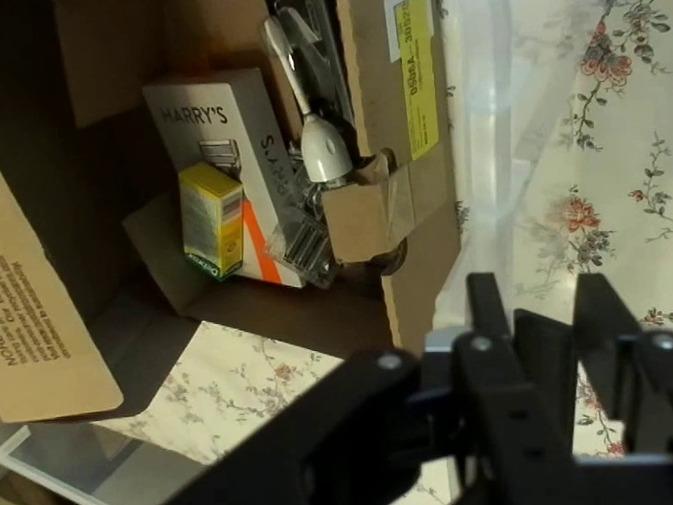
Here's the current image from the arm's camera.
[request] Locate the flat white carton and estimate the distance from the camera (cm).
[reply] (x=200, y=115), 53.7 centimetres
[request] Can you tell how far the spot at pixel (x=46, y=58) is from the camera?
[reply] Looks like 53.9 centimetres.
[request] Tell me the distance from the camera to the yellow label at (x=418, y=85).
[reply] Close to 42.1 centimetres.
